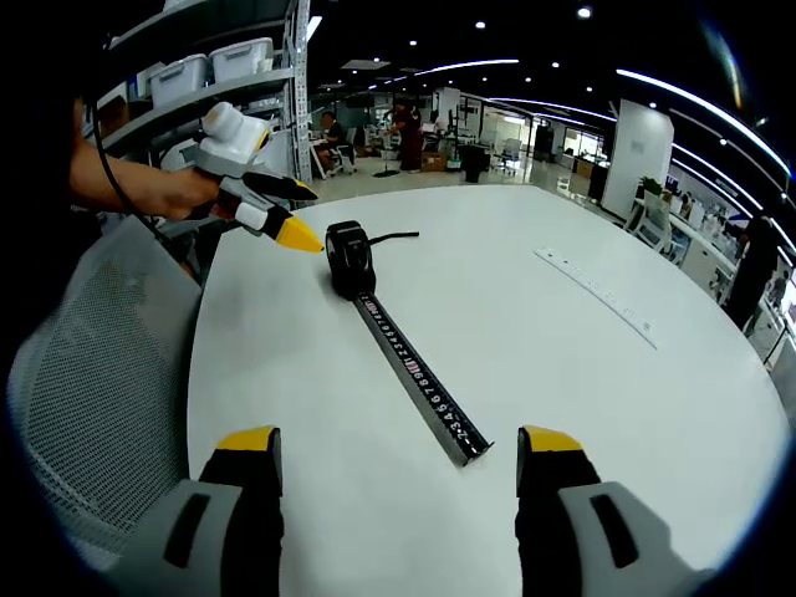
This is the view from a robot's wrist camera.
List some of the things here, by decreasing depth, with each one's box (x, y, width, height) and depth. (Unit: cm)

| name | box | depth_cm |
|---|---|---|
| white office chair | [495, 139, 26, 36] | 464.2 |
| cardboard box | [420, 152, 27, 20] | 420.7 |
| white office chair | [330, 144, 27, 31] | 378.2 |
| white ruler | [535, 248, 122, 101] | 35.2 |
| black tape measure | [326, 220, 165, 246] | 29.5 |

